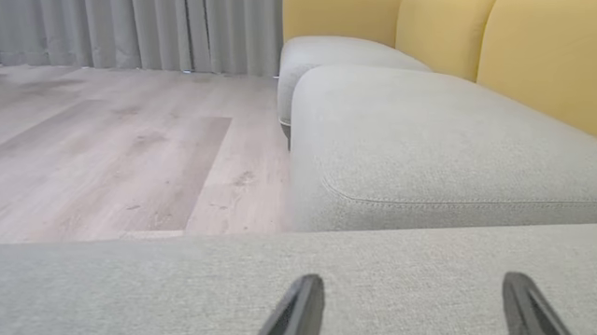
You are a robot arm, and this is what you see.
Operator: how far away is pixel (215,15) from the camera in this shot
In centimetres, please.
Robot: 346.6 cm
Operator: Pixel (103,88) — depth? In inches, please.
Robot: 112.1 in
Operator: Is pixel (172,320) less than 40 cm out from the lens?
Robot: yep
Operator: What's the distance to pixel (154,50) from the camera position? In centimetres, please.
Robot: 353.0 cm
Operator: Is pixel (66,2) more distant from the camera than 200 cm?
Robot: yep
